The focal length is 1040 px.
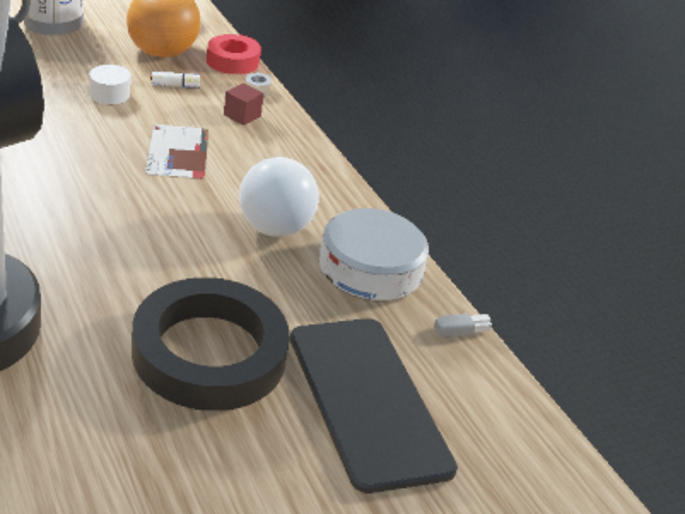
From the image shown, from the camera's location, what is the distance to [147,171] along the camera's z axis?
93.1 centimetres

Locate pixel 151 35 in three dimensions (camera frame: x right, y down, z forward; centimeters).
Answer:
(-19.9, -23.2, 106.0)

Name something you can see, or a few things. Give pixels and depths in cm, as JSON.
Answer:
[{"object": "plug", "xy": [462, 325], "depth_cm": 81.5}, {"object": "card", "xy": [178, 151], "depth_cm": 96.4}]

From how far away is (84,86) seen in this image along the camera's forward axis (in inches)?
40.73

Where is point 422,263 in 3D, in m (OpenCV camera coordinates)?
(0.062, 0.005, 0.837)

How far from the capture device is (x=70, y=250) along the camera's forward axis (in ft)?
2.72

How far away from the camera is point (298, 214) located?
849mm

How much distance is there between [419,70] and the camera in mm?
2809

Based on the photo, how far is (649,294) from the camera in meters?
2.18

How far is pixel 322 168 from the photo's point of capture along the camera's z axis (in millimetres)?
978

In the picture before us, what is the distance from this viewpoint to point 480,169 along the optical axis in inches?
96.80
